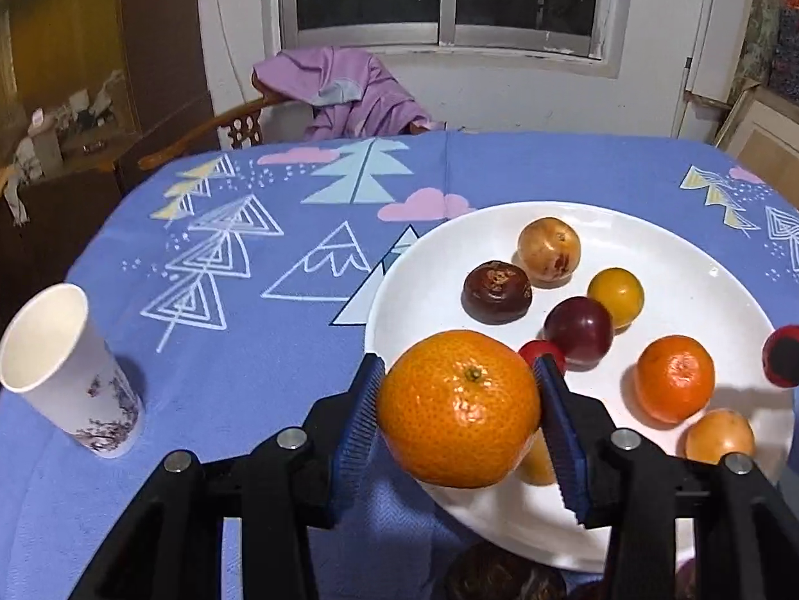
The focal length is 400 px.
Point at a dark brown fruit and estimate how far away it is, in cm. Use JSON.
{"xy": [497, 291], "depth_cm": 23.0}
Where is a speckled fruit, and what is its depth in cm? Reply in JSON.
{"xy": [549, 250], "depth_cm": 24.7}
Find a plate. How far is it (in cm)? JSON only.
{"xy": [688, 255], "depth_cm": 26.4}
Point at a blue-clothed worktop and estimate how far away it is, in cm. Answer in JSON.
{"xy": [239, 422], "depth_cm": 18.0}
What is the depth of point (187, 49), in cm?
84.9
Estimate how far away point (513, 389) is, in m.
0.102
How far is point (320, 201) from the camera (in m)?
0.342
